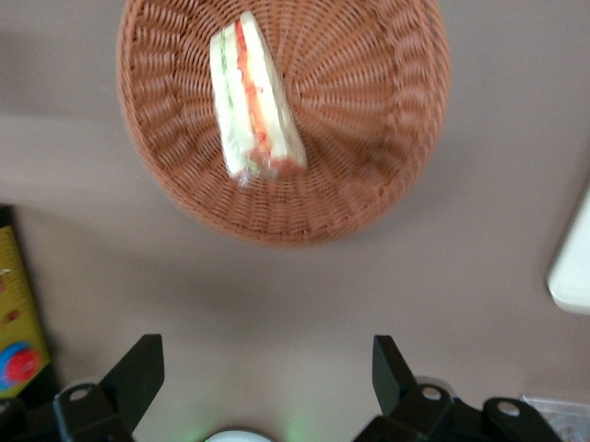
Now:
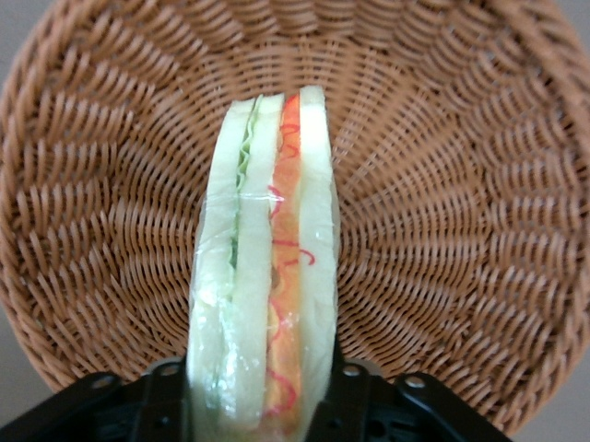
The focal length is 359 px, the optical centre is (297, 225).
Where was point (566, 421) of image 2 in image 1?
[487, 161]
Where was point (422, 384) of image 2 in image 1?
on the gripper
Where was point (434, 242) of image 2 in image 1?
[358, 68]
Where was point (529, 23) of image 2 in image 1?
out of view
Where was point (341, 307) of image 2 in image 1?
[319, 127]
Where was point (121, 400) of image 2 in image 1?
on the gripper
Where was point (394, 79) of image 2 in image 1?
out of view
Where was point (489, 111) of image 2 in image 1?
out of view
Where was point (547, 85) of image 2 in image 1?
out of view
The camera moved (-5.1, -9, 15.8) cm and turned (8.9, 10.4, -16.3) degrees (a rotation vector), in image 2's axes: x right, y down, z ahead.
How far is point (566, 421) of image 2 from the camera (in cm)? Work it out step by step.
Same point in image 1: (487, 161)
Lens distortion: small
Corrected for the turn = (487, 161) rotated by (-8.9, -10.4, 16.3) degrees = (412, 262)
Shift in y = 262 - 421 = -159 px
Pixels from centre = 262 - 225 = 37 px
Depth = (focal length * move down - pixels from centre * move ahead) / shift = (359 * (-9) - 37 * 15.8) / (-159) = (-3231 - 584.6) / (-159) = -3815.6 / (-159) = 24.0 cm
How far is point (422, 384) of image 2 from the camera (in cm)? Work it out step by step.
Same point in image 1: it moves with the camera, so can't triangulate
Depth: about 10.5 cm
